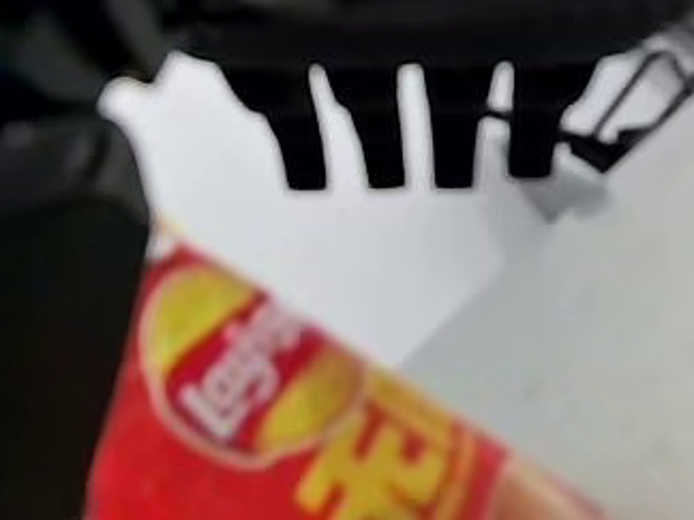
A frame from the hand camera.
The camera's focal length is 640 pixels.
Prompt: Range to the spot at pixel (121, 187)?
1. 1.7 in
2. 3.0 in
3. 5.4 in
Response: 2. 3.0 in

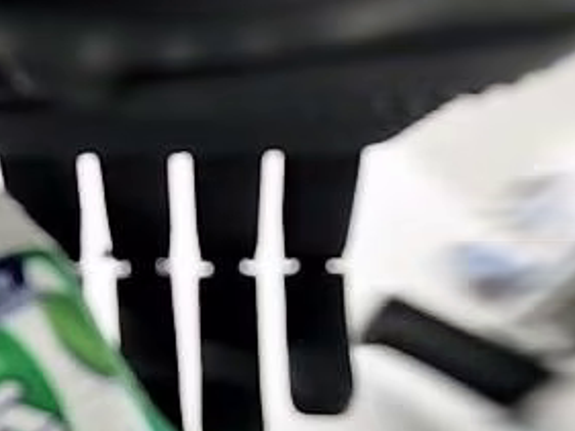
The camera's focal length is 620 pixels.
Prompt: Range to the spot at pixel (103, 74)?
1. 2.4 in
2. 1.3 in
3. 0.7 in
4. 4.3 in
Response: 1. 2.4 in

